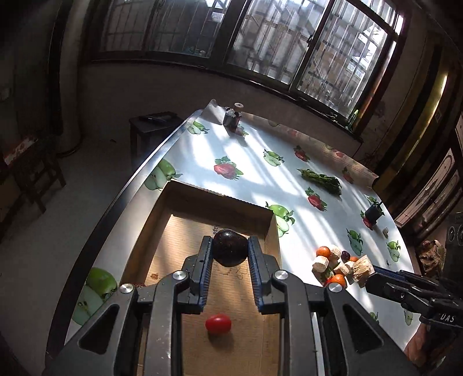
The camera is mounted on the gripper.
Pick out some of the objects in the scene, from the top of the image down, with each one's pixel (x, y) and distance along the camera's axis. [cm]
- small black bottle: [232, 116], 58.4 cm
- dark stool: [152, 129], 97.6 cm
- green vegetable bundle: [331, 184], 52.5 cm
- small black bottle: [372, 214], 49.1 cm
- cardboard box: [175, 228], 27.8 cm
- orange cherry tomato: [325, 251], 30.7 cm
- orange cherry tomato: [339, 278], 27.0 cm
- red cherry tomato: [219, 323], 17.4 cm

